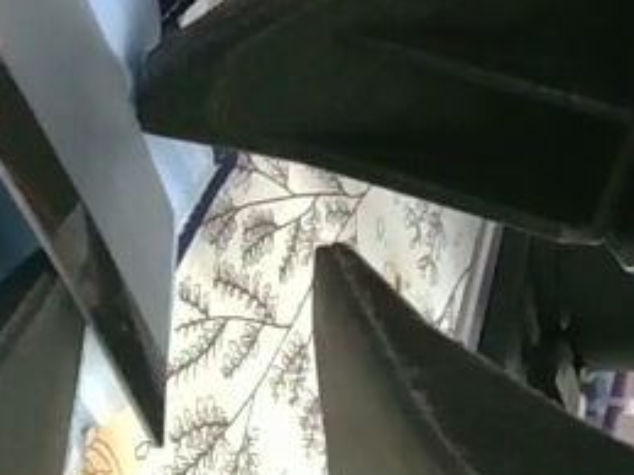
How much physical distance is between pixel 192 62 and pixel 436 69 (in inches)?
1.56

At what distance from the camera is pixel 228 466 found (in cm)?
21.0

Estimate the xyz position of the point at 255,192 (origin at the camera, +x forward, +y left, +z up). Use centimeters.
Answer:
(22.7, 1.4, 1.0)

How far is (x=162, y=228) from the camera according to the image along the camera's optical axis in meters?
0.179

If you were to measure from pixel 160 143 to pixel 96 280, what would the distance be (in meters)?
0.042

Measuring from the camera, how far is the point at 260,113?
0.576 feet

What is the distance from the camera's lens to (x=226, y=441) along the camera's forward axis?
209 mm

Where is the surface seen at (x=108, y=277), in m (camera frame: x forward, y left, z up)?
(0.152, 0.031, -0.006)

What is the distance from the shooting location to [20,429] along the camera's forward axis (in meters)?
0.093

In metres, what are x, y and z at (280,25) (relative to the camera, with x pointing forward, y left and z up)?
(0.167, 0.006, 0.034)

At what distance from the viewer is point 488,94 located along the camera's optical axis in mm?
178

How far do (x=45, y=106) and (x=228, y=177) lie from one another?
0.081 meters

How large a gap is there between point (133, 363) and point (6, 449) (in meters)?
0.073

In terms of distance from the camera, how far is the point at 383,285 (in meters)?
0.125

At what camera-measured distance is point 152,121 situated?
0.174 m

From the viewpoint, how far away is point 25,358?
98 mm
